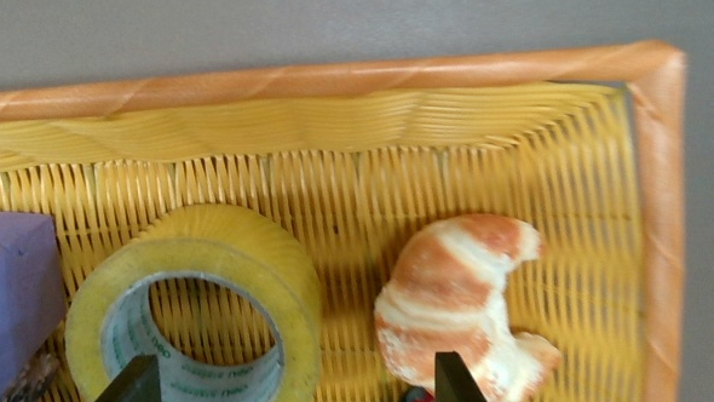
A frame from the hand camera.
1. how far till the fingertips are even with the tape at <189, 328>
[centimeters]
around 9.0 centimeters
2. what's the side-to-side gap from the fingers to the tape at <189, 328>
[centimeters]
6.5 centimeters left
3. 6 centimeters forward along the gripper axis — would that still leave it short of the croissant at <460, 303>? Write 1 for yes and 0 for no.
0
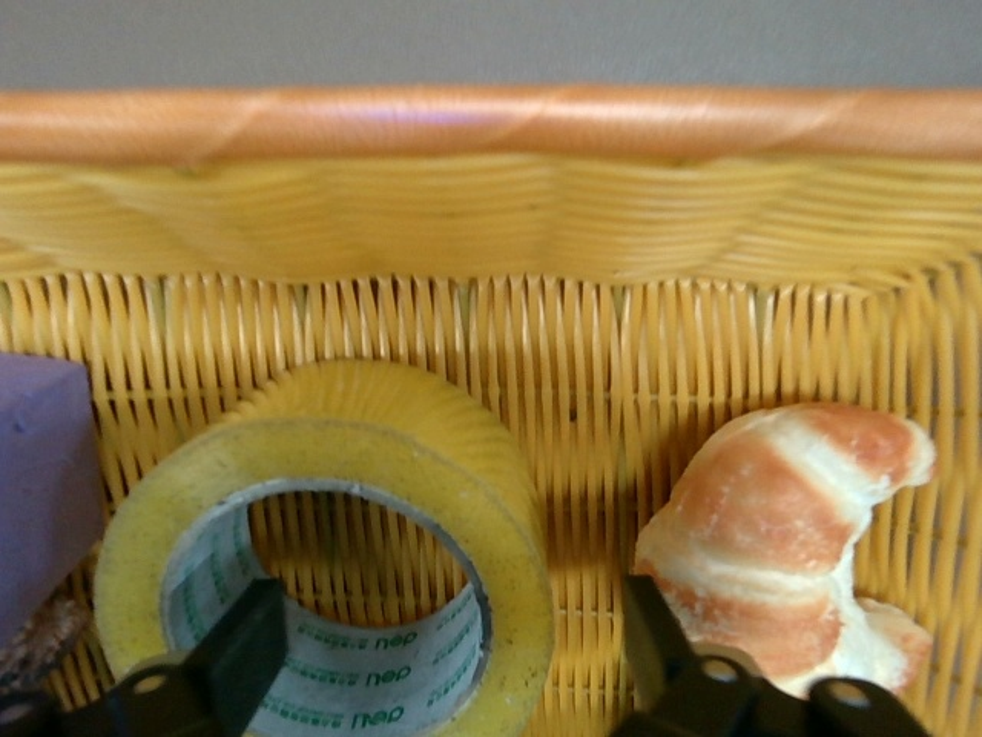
4. what's the side-to-side gap from the fingers to the tape at <330, 461>
[centimeters]
2.5 centimeters left
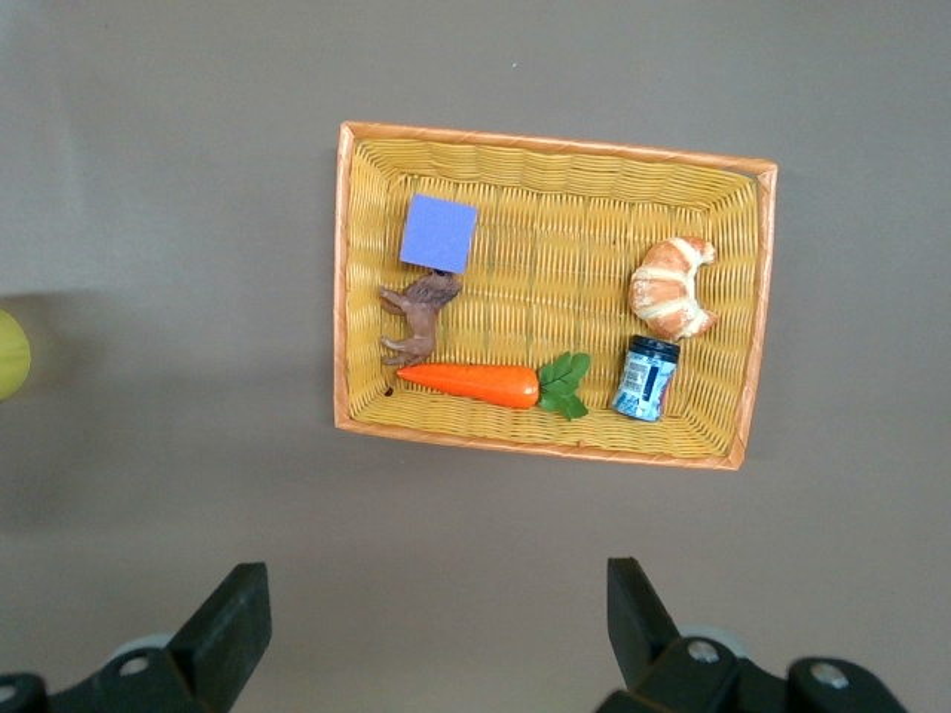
5. what's the side-to-side gap from the fingers to the yellow basket at <550, 144>
[centimeters]
7.7 centimeters right
